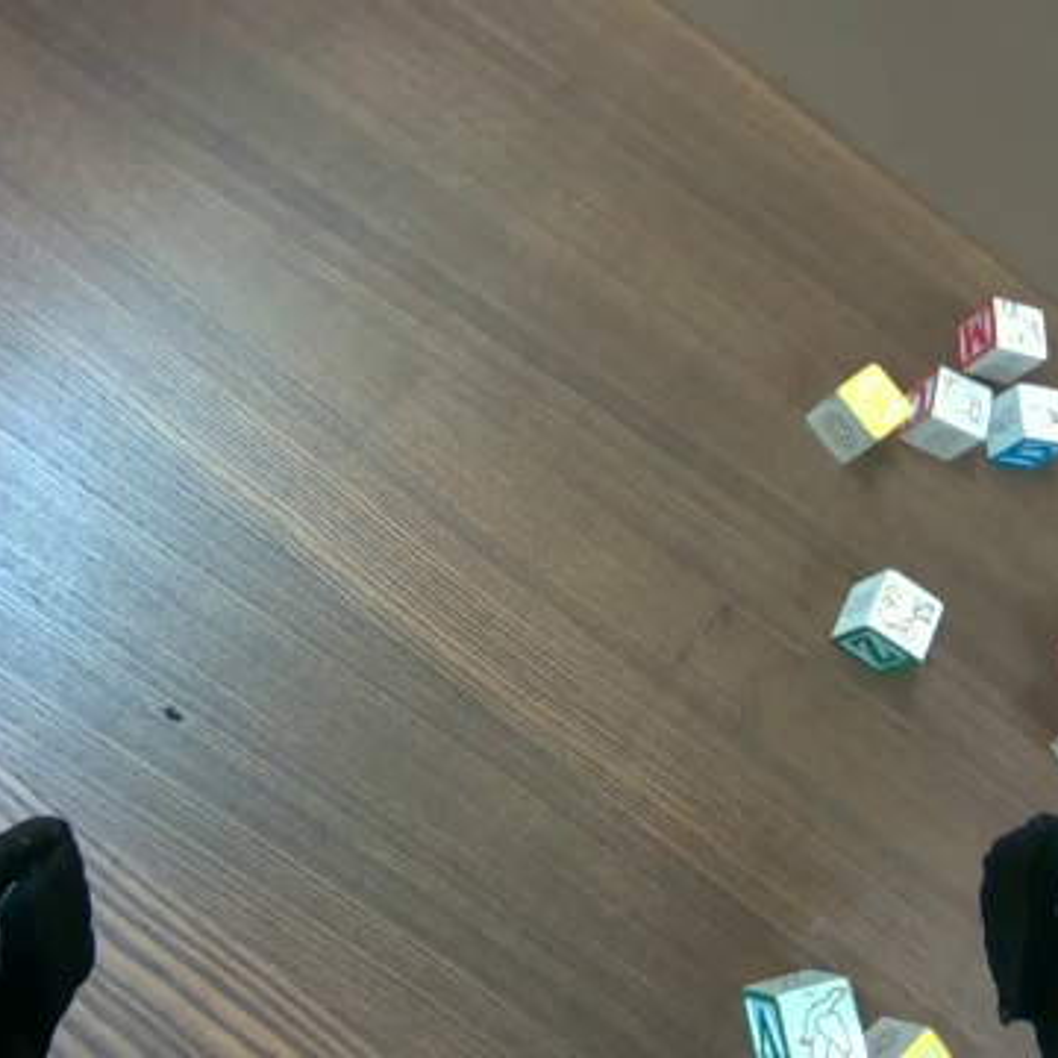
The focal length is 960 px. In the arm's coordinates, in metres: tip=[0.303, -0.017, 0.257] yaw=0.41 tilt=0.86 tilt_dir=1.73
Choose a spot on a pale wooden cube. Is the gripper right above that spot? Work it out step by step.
Pale wooden cube: at (803, 1012)
Going straight down, the gripper lands at: (338, 892)
Error right in the image ≈ 0.162 m
Error up in the image ≈ -0.038 m
Image right, in the arm's axes = (cos(yaw), sin(yaw)) = (cos(0.41), sin(0.41)) = (0.917, 0.399)
Image up, in the arm's axes = (-sin(yaw), cos(yaw)) = (-0.399, 0.917)
Move = error right * image right + error up * image up = 0.162 * (0.917, 0.399) + (-0.038) * (-0.399, 0.917) = (0.164, 0.030) m
Target = tip + move = (0.303, -0.017) + (0.164, 0.030) = (0.467, 0.013) m
Distance to move = sqrt(0.164^2 + 0.030^2) = 0.167 m
Lined up (within 0.02 m)? 0.167 >= 0.02, so no
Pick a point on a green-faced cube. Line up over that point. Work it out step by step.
Green-faced cube: at (894, 612)
Going straight down, the gripper lands at: (338, 892)
Error right in the image ≈ 0.220 m
Error up in the image ≈ 0.114 m
Image right, in the arm's axes = (cos(yaw), sin(yaw)) = (cos(0.41), sin(0.41)) = (0.917, 0.399)
Image up, in the arm's axes = (-sin(yaw), cos(yaw)) = (-0.399, 0.917)
Move = error right * image right + error up * image up = 0.220 * (0.917, 0.399) + 0.114 * (-0.399, 0.917) = (0.156, 0.192) m
Target = tip + move = (0.303, -0.017) + (0.156, 0.192) = (0.459, 0.175) m
Distance to move = sqrt(0.156^2 + 0.192^2) = 0.247 m
Lined up before the move (within 0.02 m)? 0.247 >= 0.02, so no
